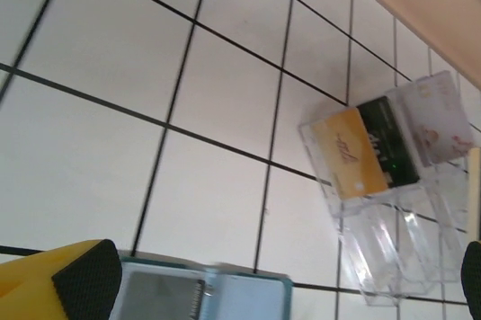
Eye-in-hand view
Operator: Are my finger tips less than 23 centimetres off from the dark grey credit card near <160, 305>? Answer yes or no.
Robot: yes
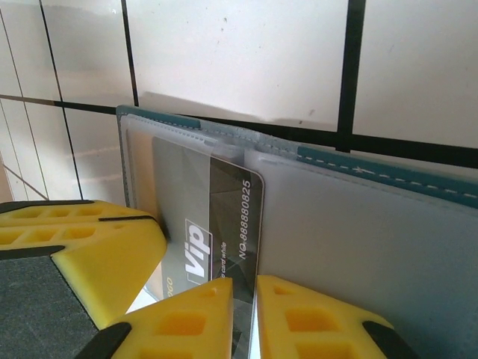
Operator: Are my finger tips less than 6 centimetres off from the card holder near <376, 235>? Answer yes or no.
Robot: yes
